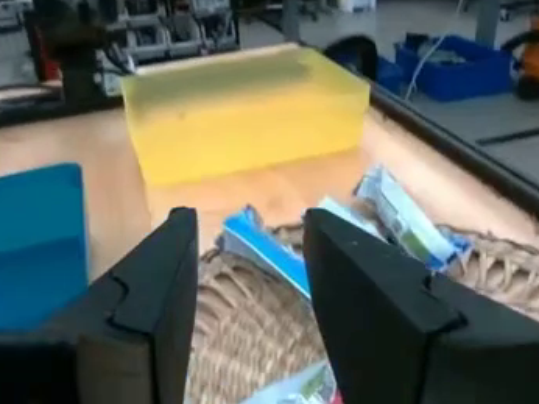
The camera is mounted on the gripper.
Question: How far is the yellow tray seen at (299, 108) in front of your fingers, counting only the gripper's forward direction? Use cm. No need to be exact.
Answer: roughly 39 cm

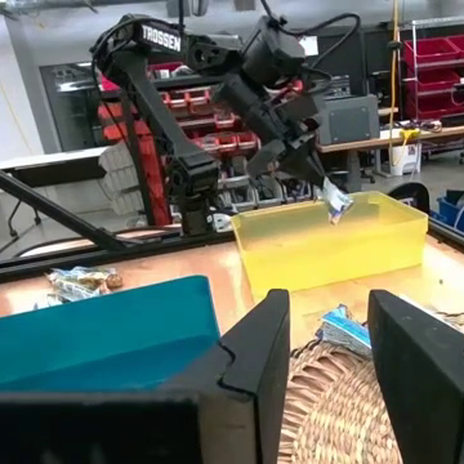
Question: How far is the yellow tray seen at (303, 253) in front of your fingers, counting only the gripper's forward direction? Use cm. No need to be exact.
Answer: roughly 38 cm

